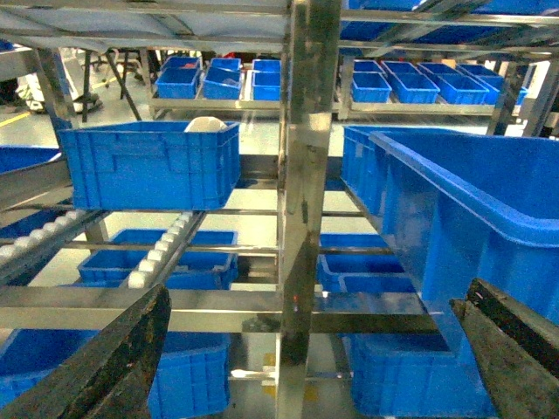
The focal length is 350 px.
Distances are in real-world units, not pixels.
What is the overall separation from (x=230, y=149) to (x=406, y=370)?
628mm

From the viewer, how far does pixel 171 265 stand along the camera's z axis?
22.49 inches

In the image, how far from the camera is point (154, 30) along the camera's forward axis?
65.8cm

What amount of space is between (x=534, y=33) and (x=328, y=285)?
0.74m

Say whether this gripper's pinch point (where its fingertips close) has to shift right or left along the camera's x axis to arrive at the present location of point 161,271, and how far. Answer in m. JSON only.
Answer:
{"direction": "left", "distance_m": 0.204}

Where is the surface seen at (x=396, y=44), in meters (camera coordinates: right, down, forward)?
(0.247, -0.398, 0.807)

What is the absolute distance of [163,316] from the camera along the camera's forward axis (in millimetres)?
95

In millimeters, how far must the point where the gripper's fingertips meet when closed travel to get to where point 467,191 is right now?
262

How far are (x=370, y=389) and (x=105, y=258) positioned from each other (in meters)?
0.87

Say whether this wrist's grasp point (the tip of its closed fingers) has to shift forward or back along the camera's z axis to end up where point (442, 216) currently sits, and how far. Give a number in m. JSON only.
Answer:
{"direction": "forward", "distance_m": 0.272}

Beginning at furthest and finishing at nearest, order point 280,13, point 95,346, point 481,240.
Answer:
1. point 280,13
2. point 481,240
3. point 95,346

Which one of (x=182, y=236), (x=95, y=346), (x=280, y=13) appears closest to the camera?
(x=95, y=346)

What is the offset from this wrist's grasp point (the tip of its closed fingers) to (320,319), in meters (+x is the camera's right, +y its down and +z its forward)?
(0.030, 0.099, 0.326)

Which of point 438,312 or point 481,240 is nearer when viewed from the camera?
point 481,240

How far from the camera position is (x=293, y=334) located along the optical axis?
44.5 centimetres

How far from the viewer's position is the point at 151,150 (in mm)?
684

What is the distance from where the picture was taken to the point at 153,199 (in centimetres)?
72.1

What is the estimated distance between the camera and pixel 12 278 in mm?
531

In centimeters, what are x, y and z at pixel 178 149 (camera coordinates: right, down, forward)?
(-21.3, -13.3, 68.4)

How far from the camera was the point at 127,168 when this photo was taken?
0.70 metres

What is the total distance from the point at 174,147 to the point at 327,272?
1.906ft

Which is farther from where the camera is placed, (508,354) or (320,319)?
(320,319)

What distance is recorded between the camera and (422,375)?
0.75 m

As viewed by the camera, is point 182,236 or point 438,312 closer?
point 438,312

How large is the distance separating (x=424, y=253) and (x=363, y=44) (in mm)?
610

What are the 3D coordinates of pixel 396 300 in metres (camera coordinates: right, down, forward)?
(0.130, 0.101, 0.430)

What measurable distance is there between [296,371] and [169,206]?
16.67 inches
